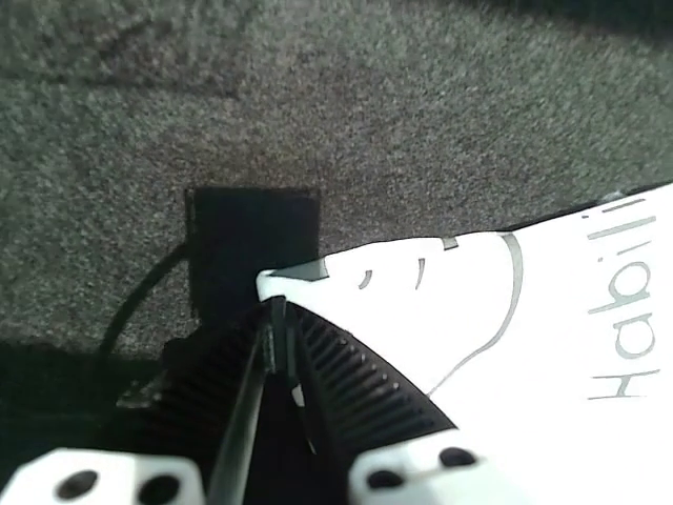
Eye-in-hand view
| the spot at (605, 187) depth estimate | 15 centimeters. |
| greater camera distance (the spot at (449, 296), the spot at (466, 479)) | The spot at (449, 296). |
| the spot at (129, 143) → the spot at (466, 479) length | 11 centimeters. |
